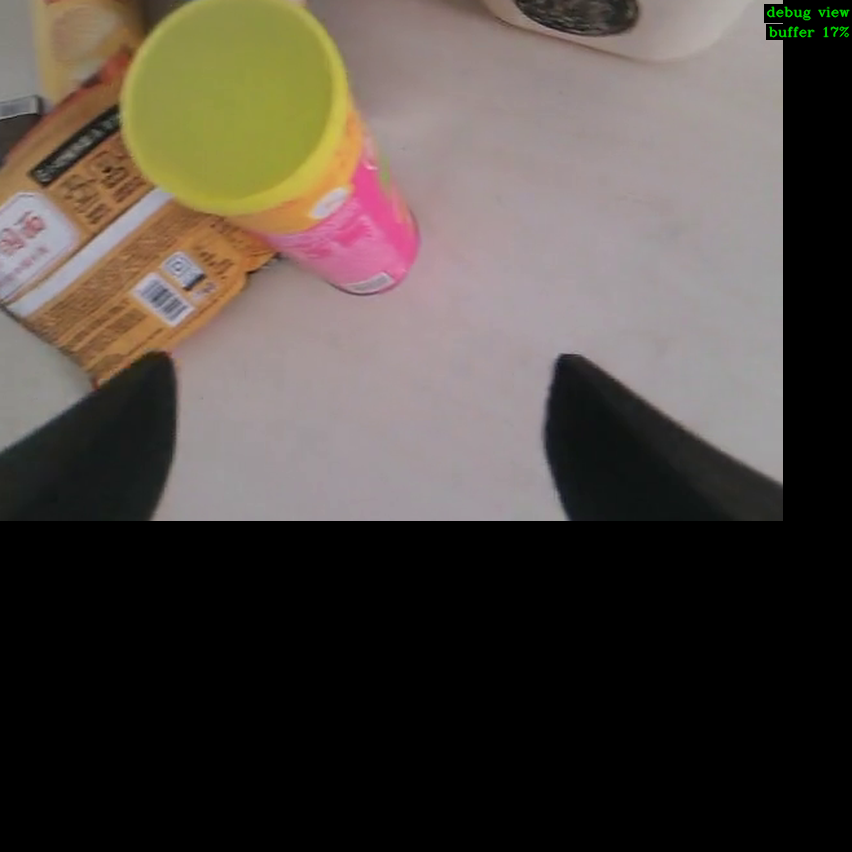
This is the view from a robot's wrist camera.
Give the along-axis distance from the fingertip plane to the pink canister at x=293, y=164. About 8.5 cm
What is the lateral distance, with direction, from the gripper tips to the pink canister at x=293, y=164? Left 2.1 cm
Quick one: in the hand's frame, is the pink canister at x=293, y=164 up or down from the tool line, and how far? Up 2.3 cm
